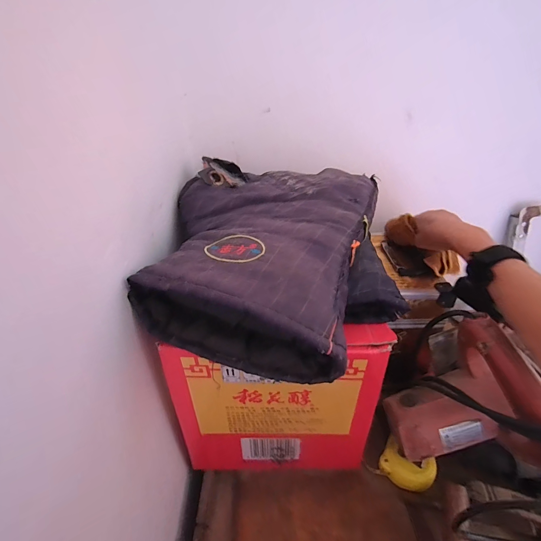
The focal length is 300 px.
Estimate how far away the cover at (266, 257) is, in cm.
36.4
